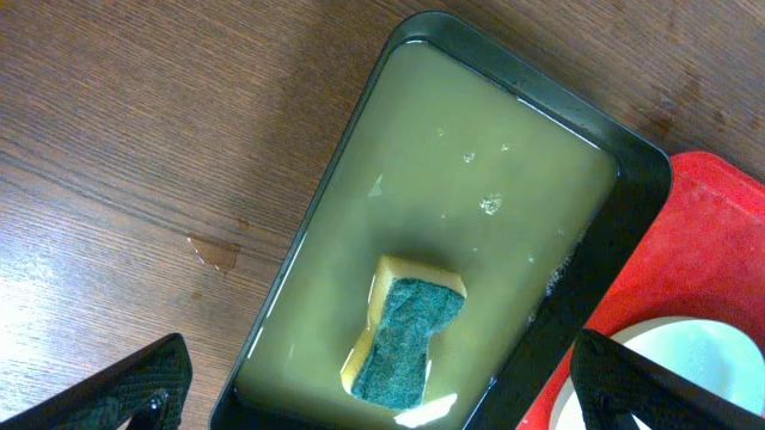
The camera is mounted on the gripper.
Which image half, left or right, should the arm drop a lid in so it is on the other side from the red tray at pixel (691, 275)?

Left.

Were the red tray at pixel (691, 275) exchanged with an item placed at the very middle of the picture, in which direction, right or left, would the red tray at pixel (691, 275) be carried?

Left.

